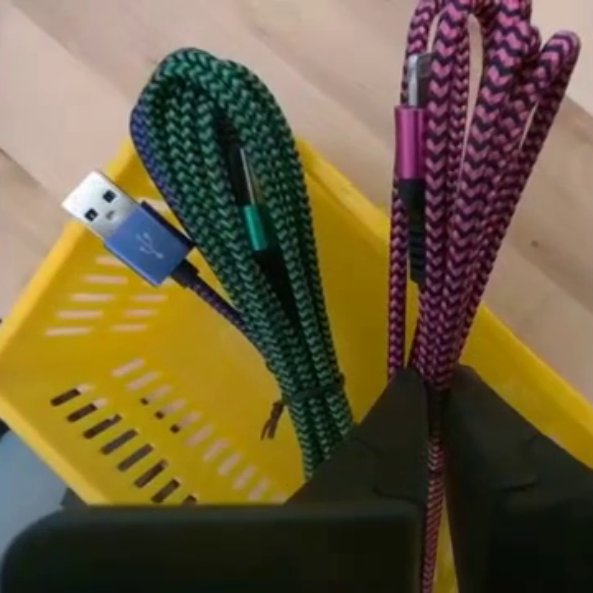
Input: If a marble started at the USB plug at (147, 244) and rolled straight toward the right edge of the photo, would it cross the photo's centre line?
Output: Yes
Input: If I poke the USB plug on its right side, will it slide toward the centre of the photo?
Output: No
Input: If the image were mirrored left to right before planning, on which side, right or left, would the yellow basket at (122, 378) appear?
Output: Right
